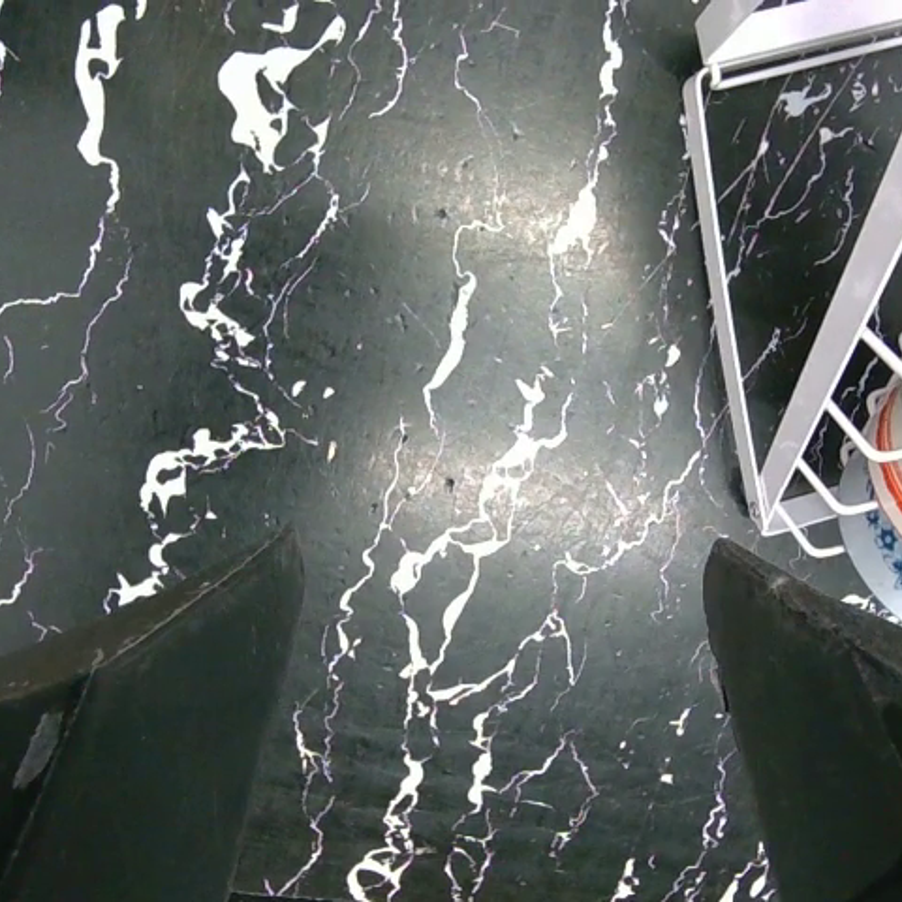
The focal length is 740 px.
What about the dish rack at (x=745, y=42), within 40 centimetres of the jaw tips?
Yep.
